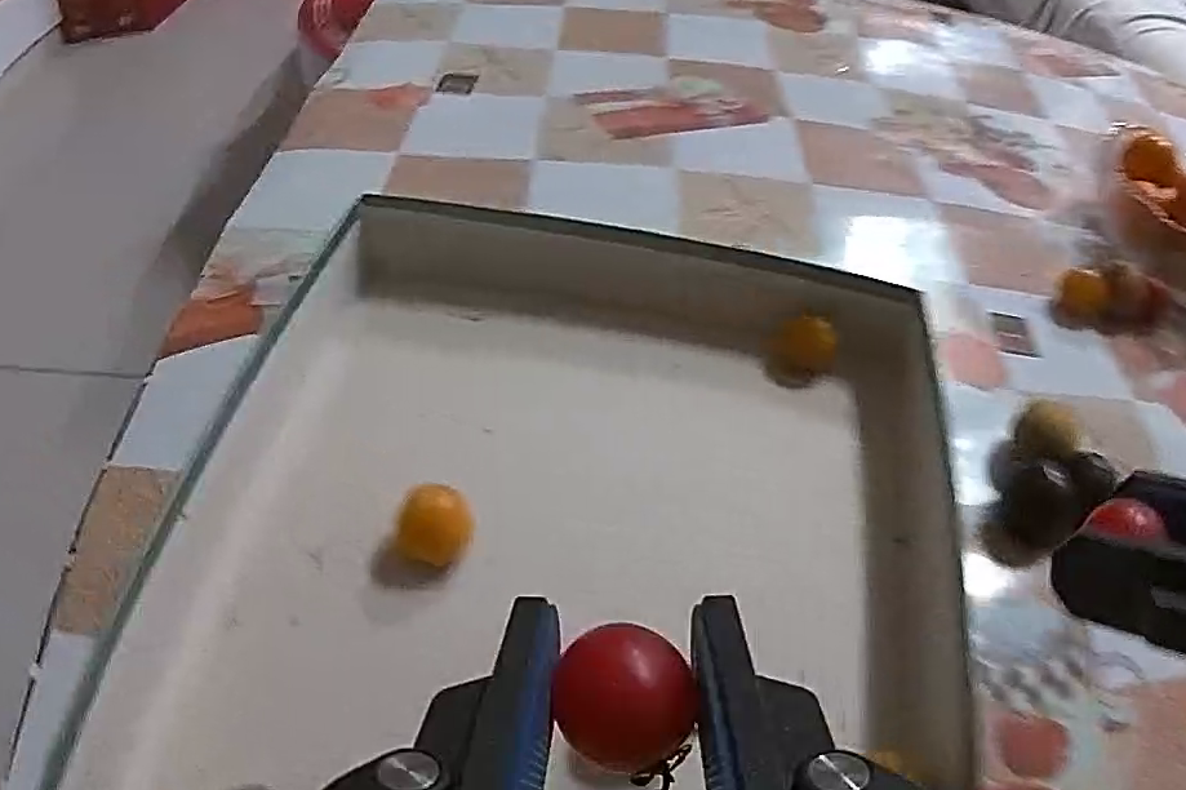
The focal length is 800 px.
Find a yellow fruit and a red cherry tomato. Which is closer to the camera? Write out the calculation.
Yellow fruit: pixel (435, 522), depth ≈ 20.7 cm
Red cherry tomato: pixel (621, 684), depth ≈ 10.6 cm
Depths: 10.6 < 20.7
Answer: red cherry tomato
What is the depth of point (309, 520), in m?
0.224
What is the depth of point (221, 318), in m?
0.277
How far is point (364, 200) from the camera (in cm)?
27.5
